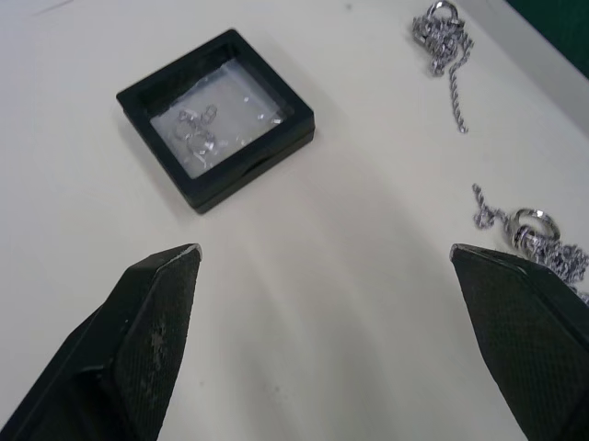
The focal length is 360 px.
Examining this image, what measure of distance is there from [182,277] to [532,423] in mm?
78

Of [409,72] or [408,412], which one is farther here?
[409,72]

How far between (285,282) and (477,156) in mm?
109

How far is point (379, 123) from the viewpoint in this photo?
18.4cm

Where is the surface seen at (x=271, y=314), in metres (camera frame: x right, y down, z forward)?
(-0.009, 0.040, 0.154)

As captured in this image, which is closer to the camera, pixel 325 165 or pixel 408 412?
pixel 408 412

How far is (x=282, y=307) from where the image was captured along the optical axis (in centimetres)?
15.5

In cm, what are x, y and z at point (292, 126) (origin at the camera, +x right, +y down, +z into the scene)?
(-0.1, -4.3, 16.5)

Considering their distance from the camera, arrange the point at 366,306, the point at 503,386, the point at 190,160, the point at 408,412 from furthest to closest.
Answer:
the point at 190,160
the point at 366,306
the point at 408,412
the point at 503,386

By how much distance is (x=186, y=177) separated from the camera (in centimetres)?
16.1

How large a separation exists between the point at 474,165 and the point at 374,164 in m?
0.05

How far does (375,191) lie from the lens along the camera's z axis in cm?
17.1

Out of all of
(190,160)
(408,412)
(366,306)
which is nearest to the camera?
(408,412)

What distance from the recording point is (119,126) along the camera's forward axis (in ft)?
0.65

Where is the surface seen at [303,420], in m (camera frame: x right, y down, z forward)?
(0.004, 0.077, 0.139)

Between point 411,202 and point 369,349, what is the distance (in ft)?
0.22

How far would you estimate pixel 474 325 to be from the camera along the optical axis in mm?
90

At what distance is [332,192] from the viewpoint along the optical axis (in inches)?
6.79

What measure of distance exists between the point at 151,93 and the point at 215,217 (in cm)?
7.1

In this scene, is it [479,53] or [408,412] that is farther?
[479,53]

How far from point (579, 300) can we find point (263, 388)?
11.3 cm

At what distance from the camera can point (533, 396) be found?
0.07m

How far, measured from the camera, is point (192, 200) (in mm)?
160
